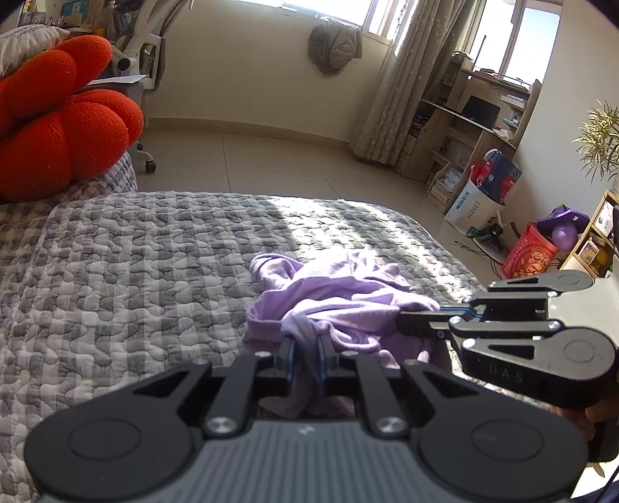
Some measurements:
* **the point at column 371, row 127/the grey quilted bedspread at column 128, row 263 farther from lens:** point at column 371, row 127
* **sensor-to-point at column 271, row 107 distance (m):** 1.9
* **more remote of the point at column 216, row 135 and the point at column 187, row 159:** point at column 216, row 135
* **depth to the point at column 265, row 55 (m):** 1.6
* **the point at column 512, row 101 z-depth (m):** 1.4
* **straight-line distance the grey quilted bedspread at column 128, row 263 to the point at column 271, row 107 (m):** 2.1
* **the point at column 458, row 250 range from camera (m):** 1.5
